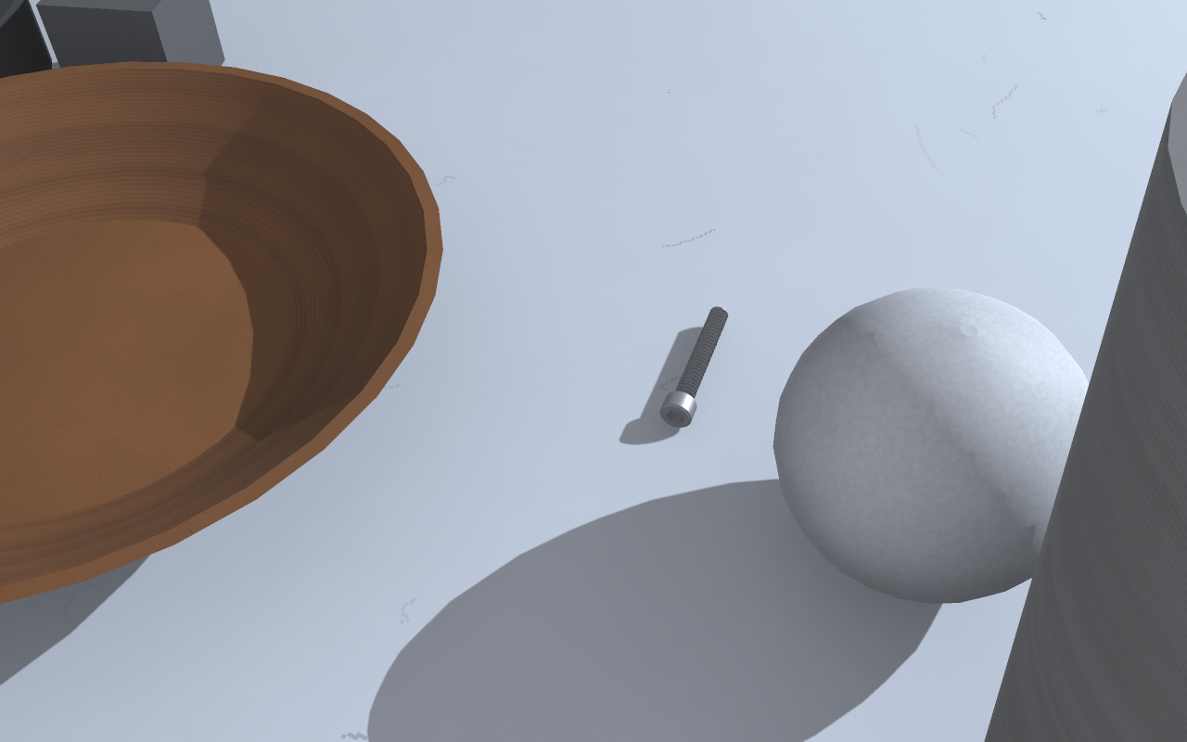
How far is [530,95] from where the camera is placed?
0.951 feet

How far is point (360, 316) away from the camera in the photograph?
208 mm

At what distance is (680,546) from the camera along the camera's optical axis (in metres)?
0.188

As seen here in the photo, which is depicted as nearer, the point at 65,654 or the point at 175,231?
the point at 65,654

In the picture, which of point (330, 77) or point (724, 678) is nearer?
point (724, 678)

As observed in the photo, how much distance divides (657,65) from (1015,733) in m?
0.222

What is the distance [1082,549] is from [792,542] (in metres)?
0.096

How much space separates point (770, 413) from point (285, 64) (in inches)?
6.93

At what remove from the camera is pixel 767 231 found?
0.249 m

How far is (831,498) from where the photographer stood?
0.519ft

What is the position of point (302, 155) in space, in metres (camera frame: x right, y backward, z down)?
(-0.064, -0.241, -0.047)

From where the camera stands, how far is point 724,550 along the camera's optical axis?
188 mm

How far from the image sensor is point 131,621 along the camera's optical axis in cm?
17.8

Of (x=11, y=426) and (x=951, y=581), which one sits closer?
(x=951, y=581)

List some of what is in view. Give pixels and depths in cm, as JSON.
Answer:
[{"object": "bolt", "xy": [694, 372], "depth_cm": 21.1}]

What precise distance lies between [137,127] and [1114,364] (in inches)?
8.90

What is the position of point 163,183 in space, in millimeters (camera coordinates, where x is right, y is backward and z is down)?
(-98, -248, -43)

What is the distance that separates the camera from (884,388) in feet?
0.502
